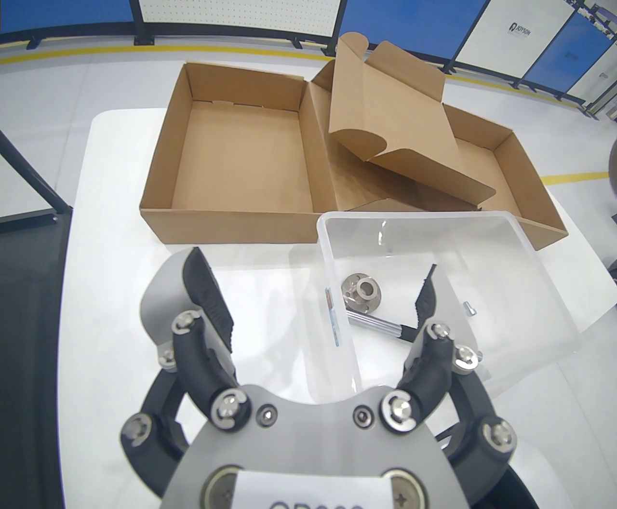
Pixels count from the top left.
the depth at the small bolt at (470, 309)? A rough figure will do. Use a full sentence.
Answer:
The distance from the camera to the small bolt at (470, 309) is 14in.
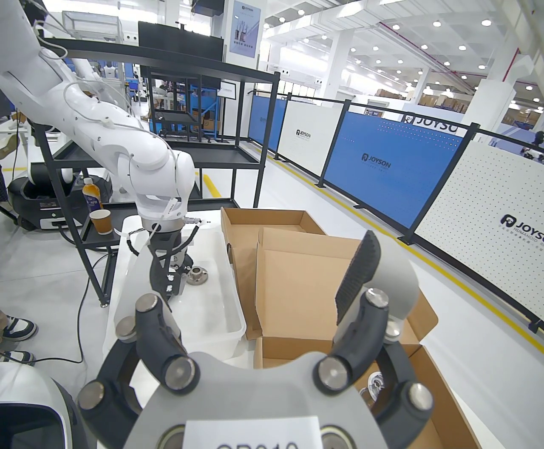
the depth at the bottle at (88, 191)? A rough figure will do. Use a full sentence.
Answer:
The distance from the camera to the bottle at (88, 191) is 39in.
